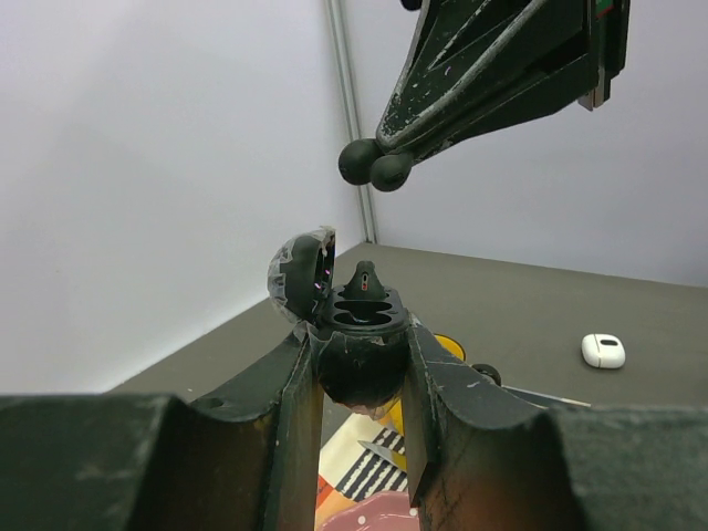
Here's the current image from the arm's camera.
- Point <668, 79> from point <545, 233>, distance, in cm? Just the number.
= 30.4
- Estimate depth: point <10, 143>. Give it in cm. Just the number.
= 54.3
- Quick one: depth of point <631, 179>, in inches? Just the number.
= 27.4
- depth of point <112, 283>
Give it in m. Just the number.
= 0.658
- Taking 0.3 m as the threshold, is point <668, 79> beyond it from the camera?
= yes
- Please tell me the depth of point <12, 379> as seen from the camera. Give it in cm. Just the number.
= 57.6
